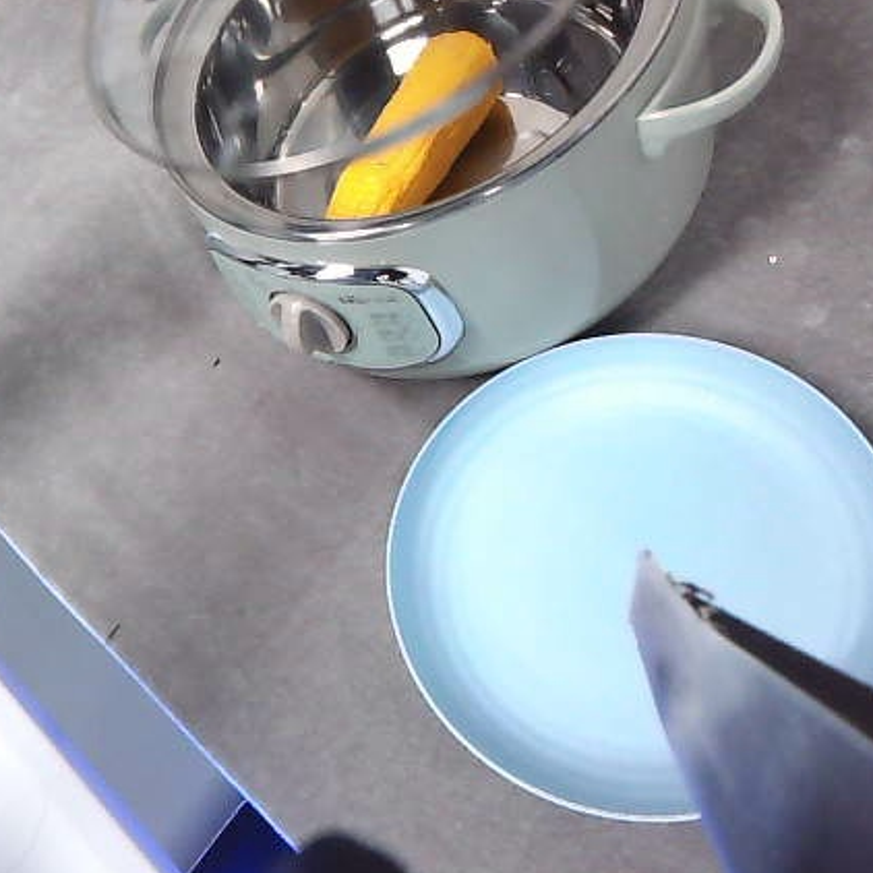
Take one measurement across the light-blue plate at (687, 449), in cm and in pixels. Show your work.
Real span ≈ 20.0 cm
Edges: (432, 707), (851, 422)
Span in pixels = sqrt((851 - 432)^2 + (707 - 422)^2) = 507 px
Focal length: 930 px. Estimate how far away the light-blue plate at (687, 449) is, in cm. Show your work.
Depth = focal length * real span / span in pixels = 930 * 20.0 / 507 = 36.7 cm
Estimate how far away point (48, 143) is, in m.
0.676
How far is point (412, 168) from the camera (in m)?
0.433
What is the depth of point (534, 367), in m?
0.426
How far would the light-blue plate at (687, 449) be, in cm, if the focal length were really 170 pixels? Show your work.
Depth = focal length * real span / span in pixels = 170 * 20.0 / 507 = 6.7 cm
